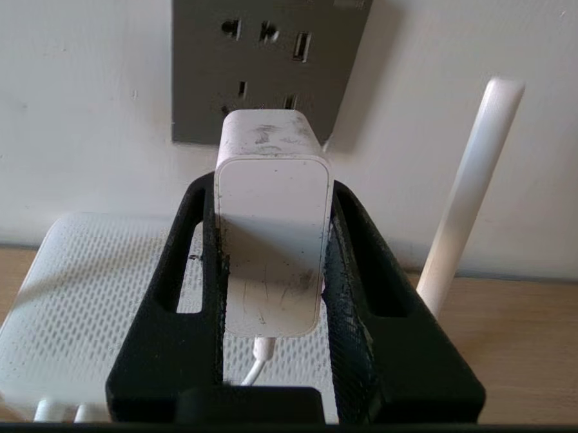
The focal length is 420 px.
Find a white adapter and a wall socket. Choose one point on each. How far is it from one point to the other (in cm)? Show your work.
White adapter: at (273, 174), depth ≈ 10.6 cm
Wall socket: at (267, 31), depth ≈ 19.9 cm
Offset in the image plane ≈ 7.5 cm
Depth offset = 19.9 - 10.6 = 9.3 cm
Total distance = √(offset in the image plane² + depth offset²) = √(7.5² + 9.3²) = 11.9 cm
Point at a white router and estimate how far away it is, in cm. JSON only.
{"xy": [55, 341], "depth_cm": 22.2}
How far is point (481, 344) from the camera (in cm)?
26.3
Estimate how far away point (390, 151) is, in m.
0.258
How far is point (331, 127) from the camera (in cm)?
23.6
